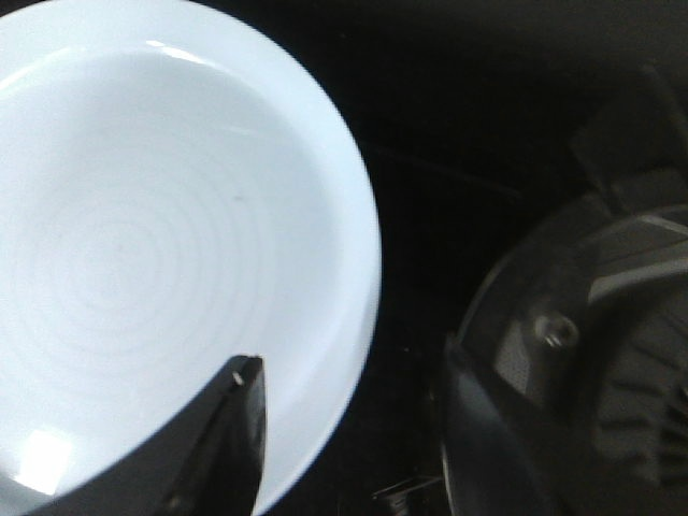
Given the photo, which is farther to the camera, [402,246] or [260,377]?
[402,246]

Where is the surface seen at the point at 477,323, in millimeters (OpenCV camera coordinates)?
(42, 24, 163)

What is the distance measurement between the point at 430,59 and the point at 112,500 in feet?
0.586

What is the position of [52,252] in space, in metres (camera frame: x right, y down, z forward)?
(-0.103, 0.002, 0.191)

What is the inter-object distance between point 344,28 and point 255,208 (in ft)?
0.254

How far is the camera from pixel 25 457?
172 millimetres

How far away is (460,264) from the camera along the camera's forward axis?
18.6cm

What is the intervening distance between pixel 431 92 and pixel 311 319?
9.6 cm

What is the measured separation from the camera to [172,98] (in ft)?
0.631

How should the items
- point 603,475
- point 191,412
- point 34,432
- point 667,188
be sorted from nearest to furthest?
point 603,475 < point 191,412 < point 667,188 < point 34,432

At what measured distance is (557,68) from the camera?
19.8 centimetres

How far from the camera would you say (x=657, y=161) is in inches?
5.63

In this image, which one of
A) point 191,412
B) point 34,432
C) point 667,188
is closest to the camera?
point 191,412

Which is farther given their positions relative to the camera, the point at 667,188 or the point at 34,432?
the point at 34,432

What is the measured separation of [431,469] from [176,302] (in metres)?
0.102

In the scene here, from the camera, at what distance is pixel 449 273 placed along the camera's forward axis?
18.5cm

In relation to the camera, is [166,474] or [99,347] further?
[99,347]

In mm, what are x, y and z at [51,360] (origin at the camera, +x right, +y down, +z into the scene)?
(-99, 39, 183)

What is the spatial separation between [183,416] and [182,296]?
0.339 ft

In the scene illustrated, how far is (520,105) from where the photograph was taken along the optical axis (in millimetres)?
197

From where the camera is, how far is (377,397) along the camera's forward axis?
0.581 ft

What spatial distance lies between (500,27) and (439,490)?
16.5 cm

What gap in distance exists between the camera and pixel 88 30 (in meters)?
0.191
